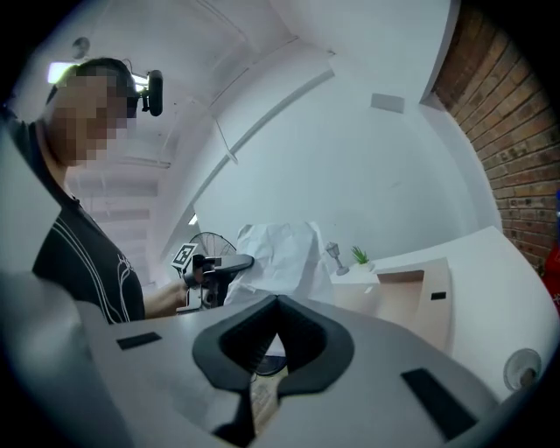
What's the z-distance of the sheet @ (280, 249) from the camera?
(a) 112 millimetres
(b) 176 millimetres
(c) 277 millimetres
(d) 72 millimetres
(c)
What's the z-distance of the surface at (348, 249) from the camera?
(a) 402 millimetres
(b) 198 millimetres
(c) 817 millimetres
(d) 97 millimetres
(c)
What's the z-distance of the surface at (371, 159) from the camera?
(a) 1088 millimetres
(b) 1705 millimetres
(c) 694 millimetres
(c)
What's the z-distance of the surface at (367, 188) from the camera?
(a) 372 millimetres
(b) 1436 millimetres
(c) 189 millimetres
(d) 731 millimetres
(d)
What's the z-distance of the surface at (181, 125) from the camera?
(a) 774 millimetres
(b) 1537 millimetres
(b)
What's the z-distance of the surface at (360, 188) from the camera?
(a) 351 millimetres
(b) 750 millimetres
(b)
